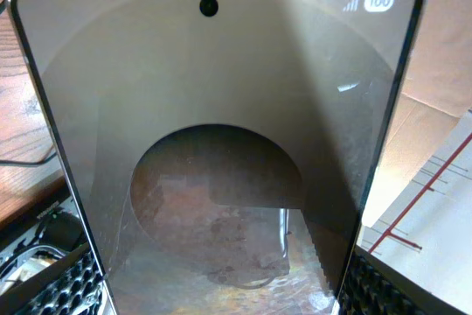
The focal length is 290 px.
fingertip distance (the phone at [217, 101]) = 6 cm
